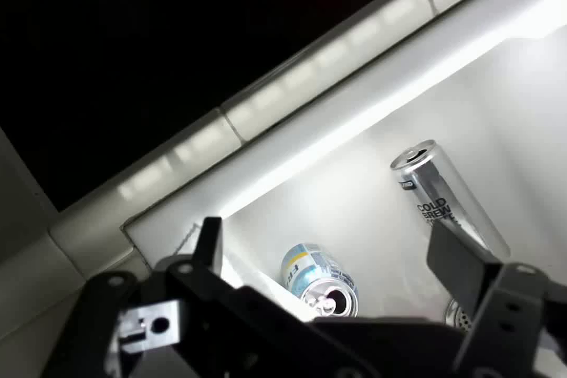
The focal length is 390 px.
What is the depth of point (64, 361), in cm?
8.0
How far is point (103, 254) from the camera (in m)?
0.283
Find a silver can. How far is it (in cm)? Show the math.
Location: (430, 180)
Opposite edges: (427, 223), (471, 192)
Size in pixels = √((471 - 427)² + (223 - 192)²) = 54 px
Physical size ≈ 5.7 cm
Depth = focal length · physical size / size in pixels = 390 · 5.7 / 54 = 41.2 cm
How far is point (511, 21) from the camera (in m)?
0.244
